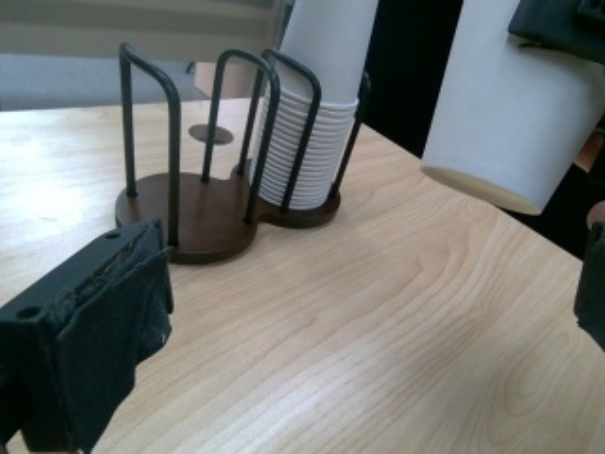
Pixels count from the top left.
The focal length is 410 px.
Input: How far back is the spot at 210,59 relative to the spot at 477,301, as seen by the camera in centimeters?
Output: Looks like 137.0 centimetres.
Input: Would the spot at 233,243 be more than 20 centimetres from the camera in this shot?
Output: yes
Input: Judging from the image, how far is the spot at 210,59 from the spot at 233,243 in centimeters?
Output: They're about 159.8 centimetres apart.
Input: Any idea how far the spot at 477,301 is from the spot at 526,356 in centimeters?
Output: About 5.8 centimetres.
